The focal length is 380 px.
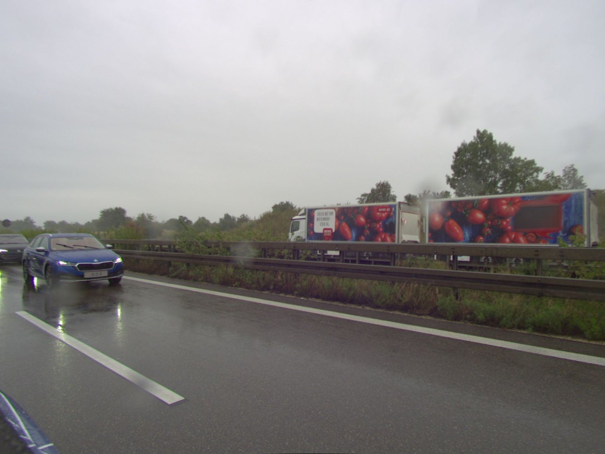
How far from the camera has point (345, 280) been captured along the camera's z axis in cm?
801

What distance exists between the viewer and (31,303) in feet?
28.0

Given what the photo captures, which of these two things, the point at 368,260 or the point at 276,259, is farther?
the point at 276,259

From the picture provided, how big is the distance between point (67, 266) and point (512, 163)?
5232cm

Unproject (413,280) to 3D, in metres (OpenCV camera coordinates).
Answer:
(2.08, 0.97, 6.98)

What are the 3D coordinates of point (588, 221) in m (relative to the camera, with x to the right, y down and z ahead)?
(12.06, -0.20, 15.49)

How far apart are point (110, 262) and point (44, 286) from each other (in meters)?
1.71

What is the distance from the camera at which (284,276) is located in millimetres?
9965

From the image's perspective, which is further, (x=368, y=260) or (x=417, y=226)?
(x=417, y=226)

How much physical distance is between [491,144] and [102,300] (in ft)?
167

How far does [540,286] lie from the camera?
5.61 meters

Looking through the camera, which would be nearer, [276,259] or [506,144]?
[276,259]

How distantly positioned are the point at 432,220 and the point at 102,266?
16126 millimetres

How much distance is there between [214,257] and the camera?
11546 mm

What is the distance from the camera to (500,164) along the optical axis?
162ft

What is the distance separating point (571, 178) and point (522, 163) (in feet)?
72.9

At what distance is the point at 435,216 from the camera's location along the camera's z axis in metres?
20.7

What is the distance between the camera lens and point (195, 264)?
39.8ft

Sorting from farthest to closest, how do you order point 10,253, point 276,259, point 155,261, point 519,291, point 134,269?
point 10,253, point 134,269, point 155,261, point 276,259, point 519,291

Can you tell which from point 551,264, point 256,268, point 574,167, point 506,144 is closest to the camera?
point 551,264

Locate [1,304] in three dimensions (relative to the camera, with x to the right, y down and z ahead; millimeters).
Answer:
(-6474, 1623, 8347)

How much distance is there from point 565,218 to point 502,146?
3622 cm

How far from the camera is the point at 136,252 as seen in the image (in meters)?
15.1
